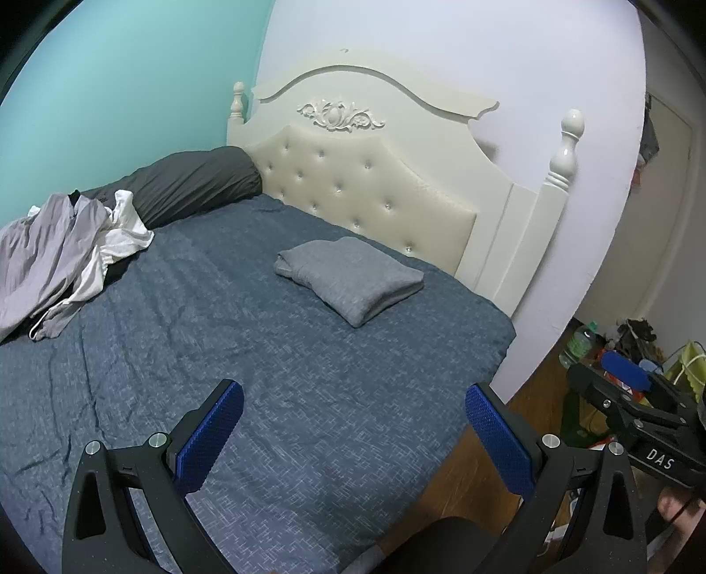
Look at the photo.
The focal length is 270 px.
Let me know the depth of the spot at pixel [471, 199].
The camera is 629 mm from the spot at pixel [471, 199].

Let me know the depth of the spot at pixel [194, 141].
The camera is 1031 mm from the spot at pixel [194, 141].

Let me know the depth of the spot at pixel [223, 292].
The camera is 604 mm from the spot at pixel [223, 292].

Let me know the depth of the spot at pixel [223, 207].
The camera is 992 mm from the spot at pixel [223, 207].

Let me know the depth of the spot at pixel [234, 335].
The camera is 505 mm from the spot at pixel [234, 335].

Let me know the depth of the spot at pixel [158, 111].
The camera is 781 mm from the spot at pixel [158, 111].

